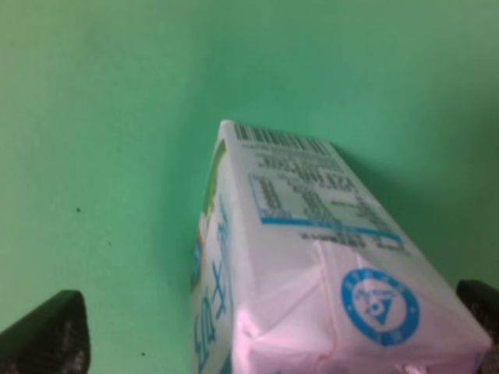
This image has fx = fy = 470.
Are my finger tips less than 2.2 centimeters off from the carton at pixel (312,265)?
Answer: Nope.
